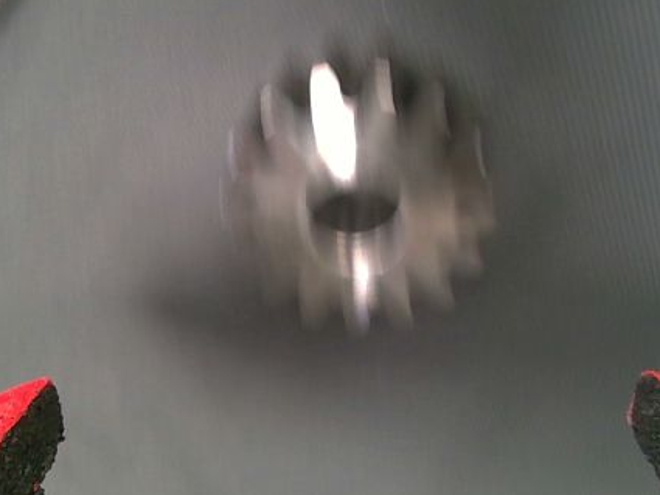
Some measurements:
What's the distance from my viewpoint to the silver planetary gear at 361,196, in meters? The depth is 0.117 meters.
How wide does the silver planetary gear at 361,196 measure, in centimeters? The silver planetary gear at 361,196: about 5.1 centimeters.
